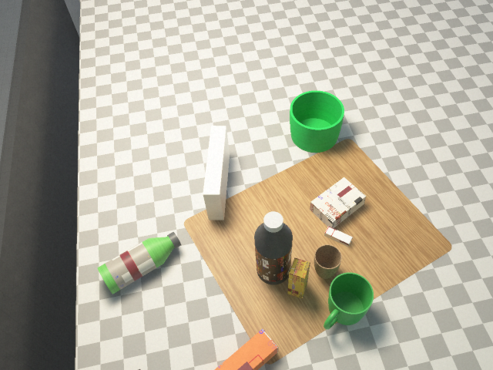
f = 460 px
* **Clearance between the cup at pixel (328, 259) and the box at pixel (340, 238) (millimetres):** 45
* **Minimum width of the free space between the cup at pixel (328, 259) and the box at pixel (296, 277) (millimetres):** 18
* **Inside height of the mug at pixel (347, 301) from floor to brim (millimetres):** 67
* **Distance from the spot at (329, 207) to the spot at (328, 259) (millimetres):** 103
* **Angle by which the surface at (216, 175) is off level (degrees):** 0
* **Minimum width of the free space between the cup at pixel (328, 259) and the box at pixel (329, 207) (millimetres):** 65
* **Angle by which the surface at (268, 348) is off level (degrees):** 1
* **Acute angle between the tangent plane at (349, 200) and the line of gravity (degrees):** 90
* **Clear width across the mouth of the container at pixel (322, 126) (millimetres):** 105
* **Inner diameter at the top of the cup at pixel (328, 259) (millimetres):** 45
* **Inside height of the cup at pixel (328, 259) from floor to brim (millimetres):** 56
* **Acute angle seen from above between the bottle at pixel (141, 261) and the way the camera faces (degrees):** 60
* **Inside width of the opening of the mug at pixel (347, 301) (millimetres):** 68
